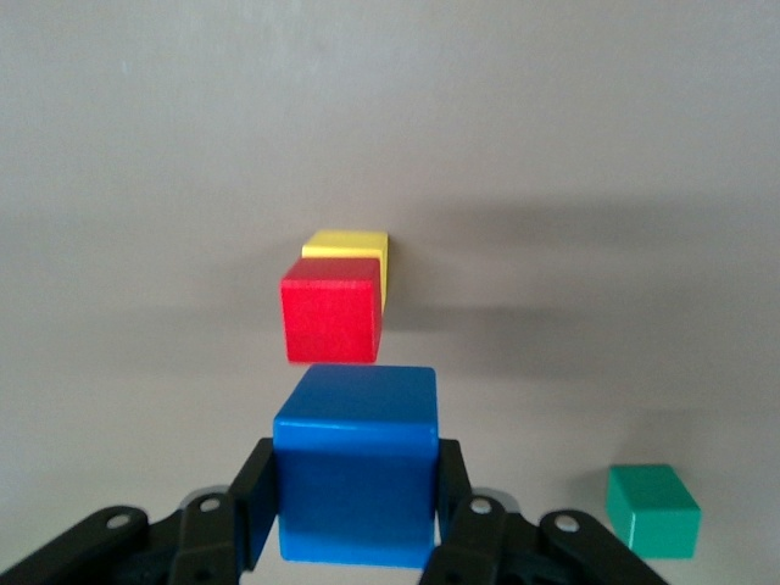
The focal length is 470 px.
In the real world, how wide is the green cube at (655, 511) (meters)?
Around 0.069 m
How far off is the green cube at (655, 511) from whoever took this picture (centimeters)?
Around 33.5 cm
